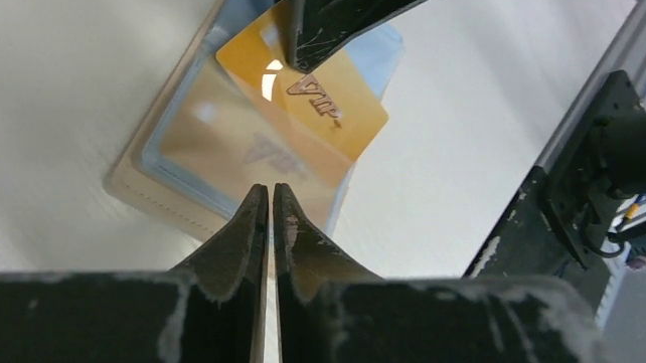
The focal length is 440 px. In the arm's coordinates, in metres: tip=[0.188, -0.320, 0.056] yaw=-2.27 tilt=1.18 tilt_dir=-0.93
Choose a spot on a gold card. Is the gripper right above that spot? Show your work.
Gold card: pixel (327, 99)
Going straight down, the gripper lands at: (219, 205)
Offset right in the image ~ 0.049 m
Offset up in the image ~ 0.053 m
Image right, in the arm's axes = (cos(yaw), sin(yaw)) = (cos(-2.27), sin(-2.27)) = (-0.644, -0.765)
Image up, in the arm's axes = (-sin(yaw), cos(yaw)) = (0.765, -0.644)
Move = offset right * image right + offset up * image up = 0.049 * (-0.644, -0.765) + 0.053 * (0.765, -0.644) = (0.009, -0.072) m
Goal = tip + move = (0.188, -0.320) + (0.009, -0.072) = (0.197, -0.392) m
Distance to move = sqrt(0.009**2 + (-0.072)**2) = 0.073 m
Lined up (within 0.02 m)? 0.073 >= 0.02, so no
